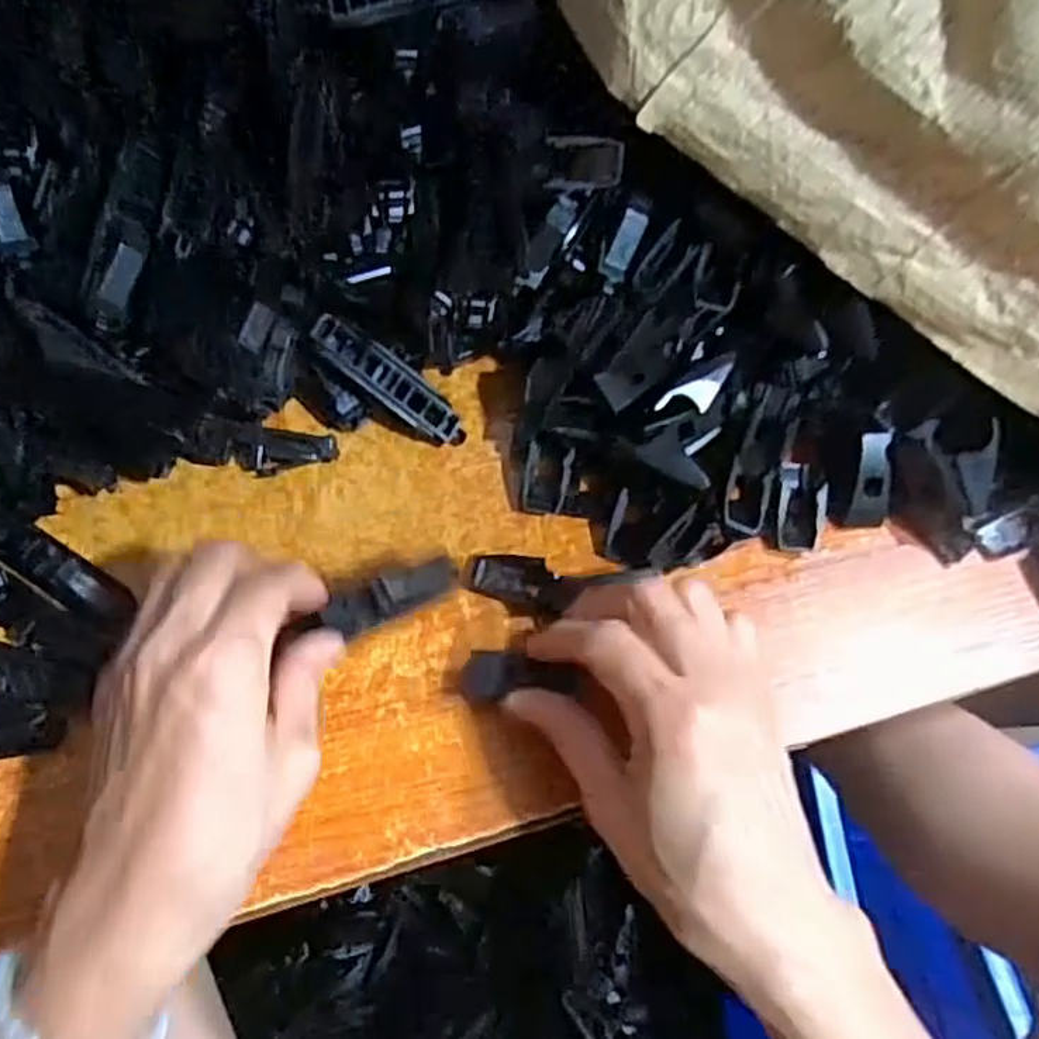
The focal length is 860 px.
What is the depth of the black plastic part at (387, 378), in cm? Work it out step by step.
Edge pixels: (313, 326), (466, 436)
Physical size ≈ 8.1 cm
Size in pixels = √((466 - 313)² + (436 - 326)²) = 188 px
Distance = focal length × physical size / size in pixels = 860 × 8.1 / 188 = 37.1 cm
